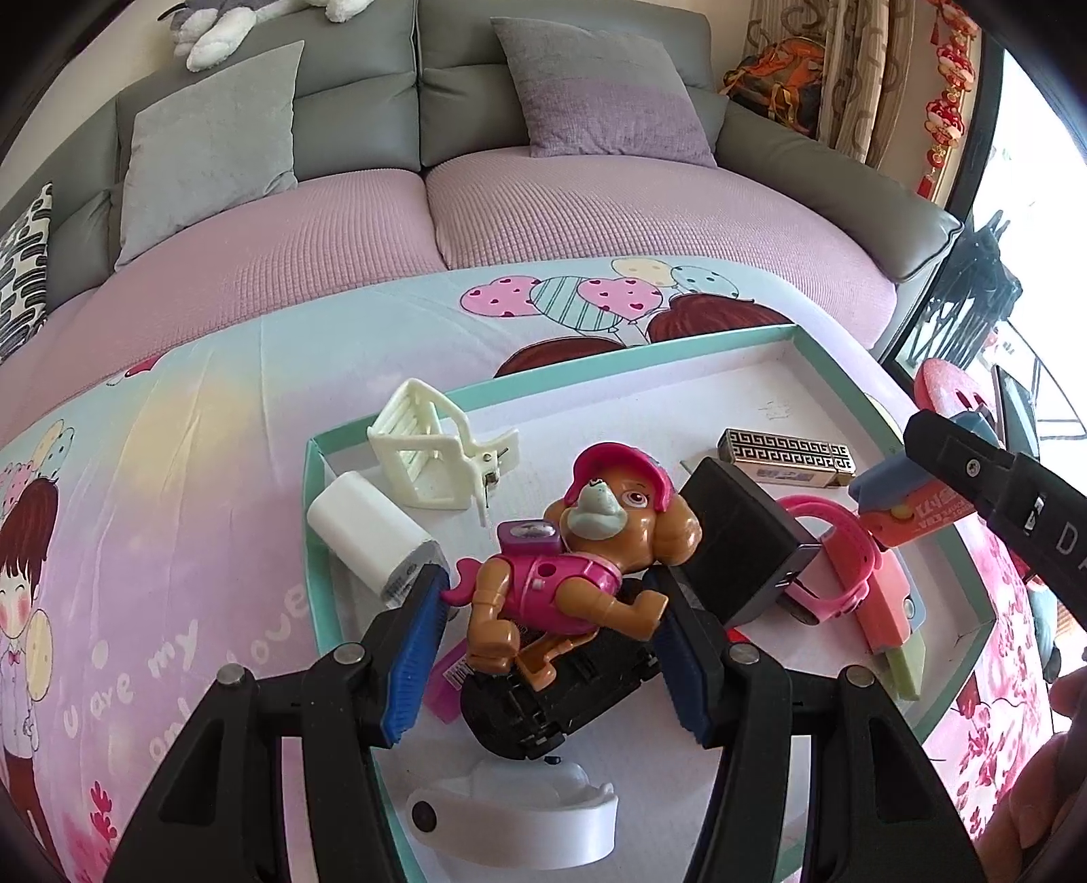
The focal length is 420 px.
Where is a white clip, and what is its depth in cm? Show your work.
Position in the image: (405, 433)
Opposite edges: (373, 423), (494, 486)
Size in pixels = sqrt((494 - 373)^2 + (486 - 423)^2) = 136 px
True size ≈ 5.1 cm
Distance from the camera = focal length * true size / size in pixels = 420 * 5.1 / 136 = 15.8 cm
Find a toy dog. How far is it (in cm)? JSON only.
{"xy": [556, 571], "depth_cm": 10.3}
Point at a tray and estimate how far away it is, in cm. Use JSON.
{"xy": [670, 400], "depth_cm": 21.6}
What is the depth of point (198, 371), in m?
0.227
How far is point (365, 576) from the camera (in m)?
0.121
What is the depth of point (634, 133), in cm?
58.3
